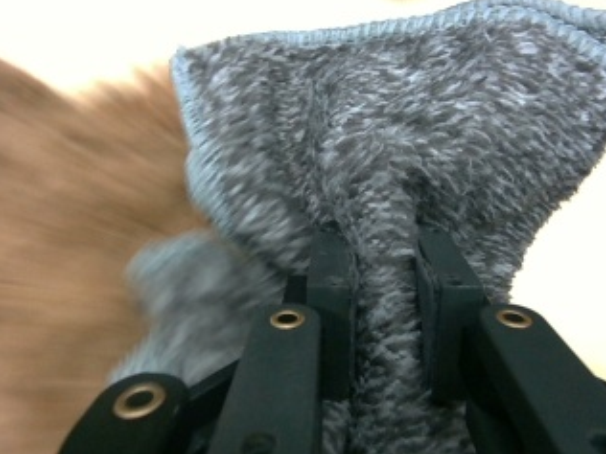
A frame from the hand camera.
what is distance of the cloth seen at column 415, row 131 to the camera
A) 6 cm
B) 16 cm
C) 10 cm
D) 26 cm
C) 10 cm
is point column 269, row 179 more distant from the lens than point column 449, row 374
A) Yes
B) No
A) Yes
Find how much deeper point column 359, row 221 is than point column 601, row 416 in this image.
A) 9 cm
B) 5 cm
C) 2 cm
B) 5 cm
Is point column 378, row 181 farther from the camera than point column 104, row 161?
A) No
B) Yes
A) No
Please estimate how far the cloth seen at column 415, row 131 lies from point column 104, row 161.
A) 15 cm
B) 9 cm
A) 15 cm
